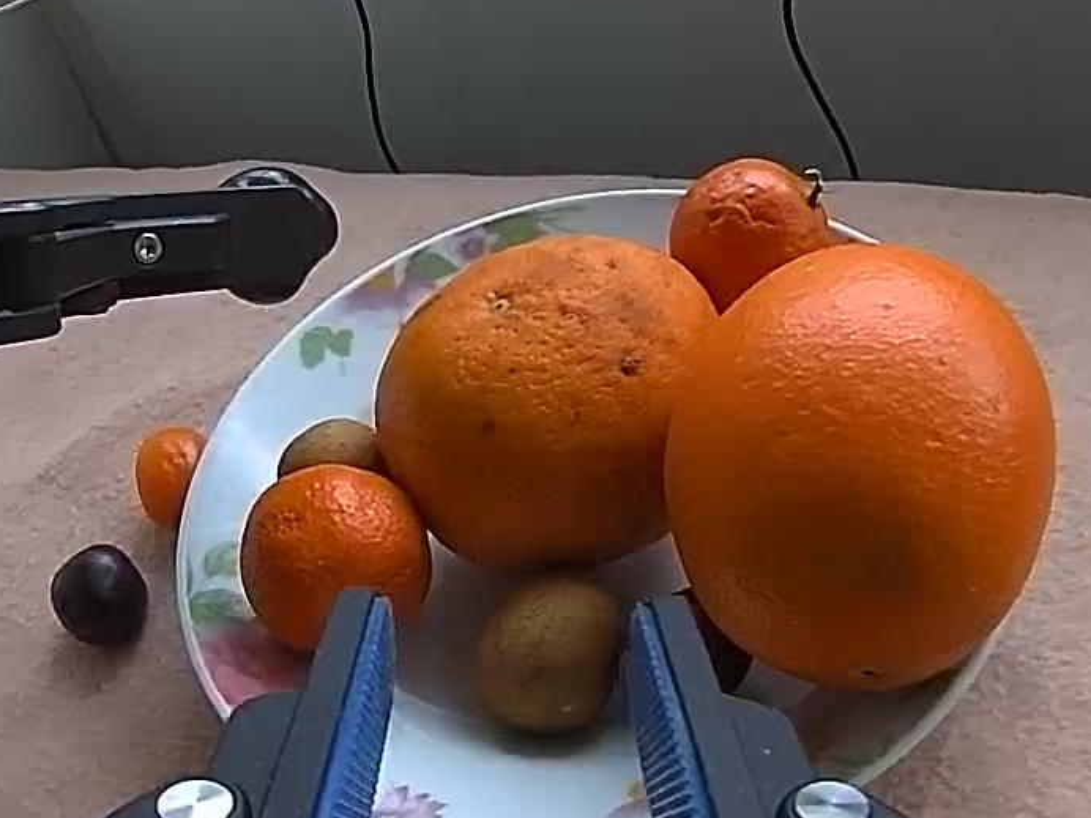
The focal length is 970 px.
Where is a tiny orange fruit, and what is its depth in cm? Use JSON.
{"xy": [323, 528], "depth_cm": 17.2}
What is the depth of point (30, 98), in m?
0.587
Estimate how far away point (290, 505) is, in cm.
17.6
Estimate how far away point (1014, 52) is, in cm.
36.0
